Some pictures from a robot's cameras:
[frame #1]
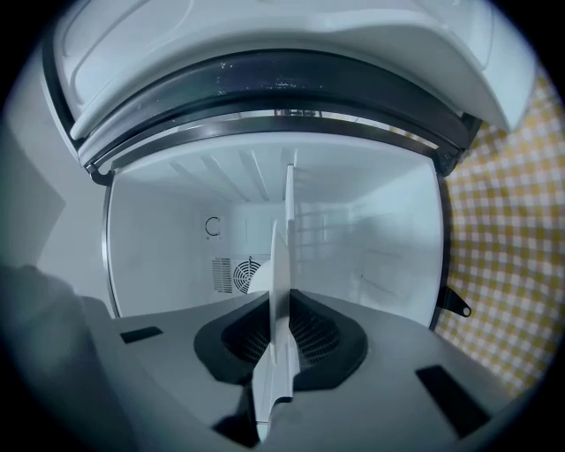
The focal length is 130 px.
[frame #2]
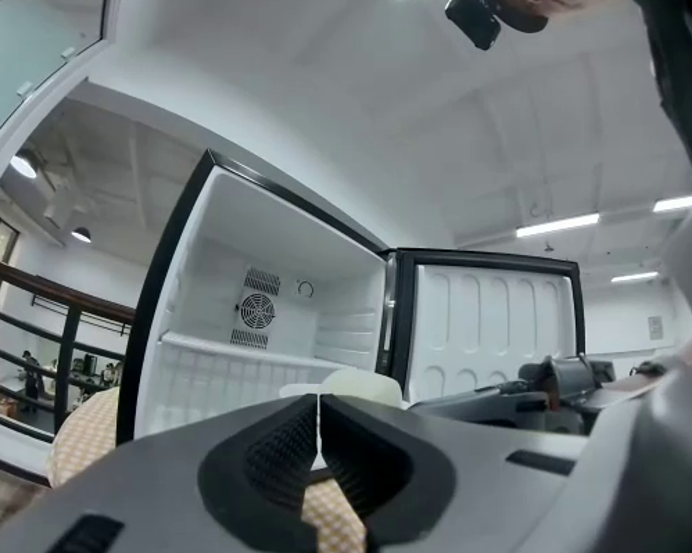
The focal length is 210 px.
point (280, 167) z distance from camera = 53.1 inches
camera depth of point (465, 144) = 94.0 inches
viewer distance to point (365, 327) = 16.7 inches
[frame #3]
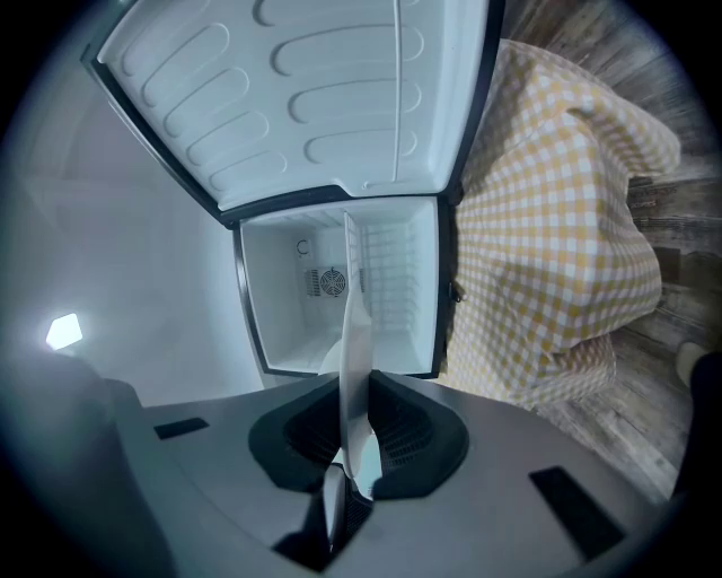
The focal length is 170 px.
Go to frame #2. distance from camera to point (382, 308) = 16.6 inches
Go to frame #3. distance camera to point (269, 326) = 15.7 inches
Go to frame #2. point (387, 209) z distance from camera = 92.3 inches
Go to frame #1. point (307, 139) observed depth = 3.8 inches
